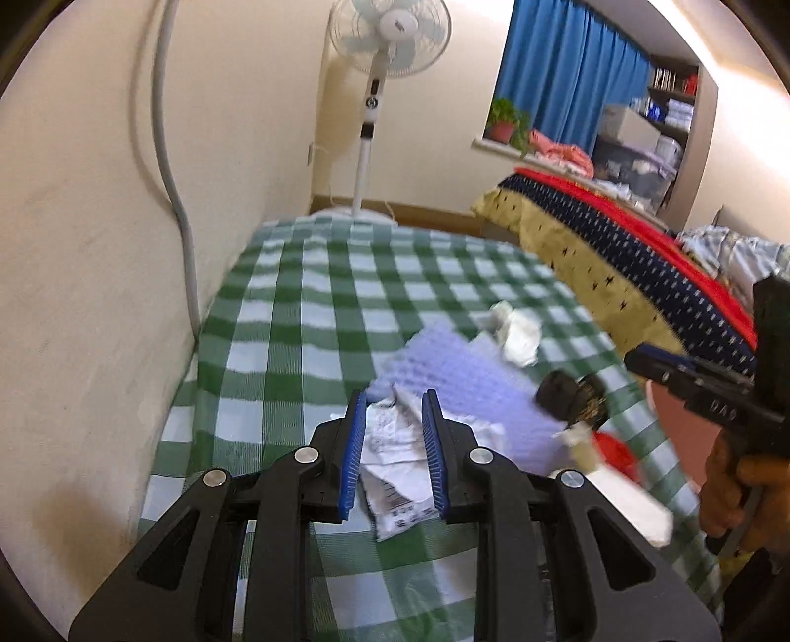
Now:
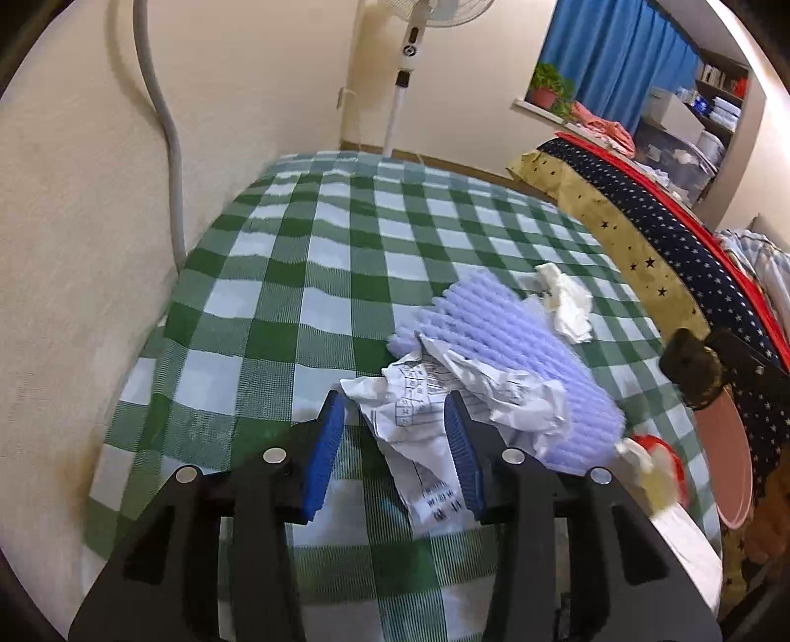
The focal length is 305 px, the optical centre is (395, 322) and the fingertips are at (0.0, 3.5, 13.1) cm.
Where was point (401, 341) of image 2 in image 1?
[376, 390]
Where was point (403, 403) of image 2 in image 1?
[376, 435]
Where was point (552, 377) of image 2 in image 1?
[501, 402]
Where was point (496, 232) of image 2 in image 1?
[456, 280]
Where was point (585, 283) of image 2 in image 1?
[538, 313]
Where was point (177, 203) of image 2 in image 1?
[192, 279]
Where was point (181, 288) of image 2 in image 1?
[203, 349]
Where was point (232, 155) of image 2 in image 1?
[226, 227]
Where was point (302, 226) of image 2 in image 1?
[293, 293]
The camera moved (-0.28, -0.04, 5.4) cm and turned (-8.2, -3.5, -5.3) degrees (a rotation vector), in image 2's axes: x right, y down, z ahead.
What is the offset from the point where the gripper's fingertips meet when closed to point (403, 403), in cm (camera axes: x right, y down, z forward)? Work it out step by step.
Same point in image 1: (376, 435)
Lens distortion: too large to triangulate
Depth ≈ 13.1 cm
Right of the camera = (x - centre x) * depth / focal length = (403 - 395) * 13.1 / 305 = 0.3 cm
Down from the camera = (y - centre y) * depth / focal length = (403 - 322) * 13.1 / 305 = 3.5 cm
Offset = (right, down, depth) - fingertips = (0.3, 3.5, 13.1) - (0.0, 3.5, 13.1) = (0.3, 0.0, 0.0) cm
Between the fingers? yes
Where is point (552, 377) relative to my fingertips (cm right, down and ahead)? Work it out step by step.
Same point in image 1: (501, 402)
Lens distortion: too large to triangulate
Depth ≈ 15.1 cm
Right of the camera ≈ 8.7 cm
Down from the camera ≈ 3.1 cm
Offset = (right, down, depth) - fingertips = (8.7, 3.1, 15.1) - (0.0, 3.5, 13.1) = (8.7, -0.4, 2.0) cm
Between the fingers? no
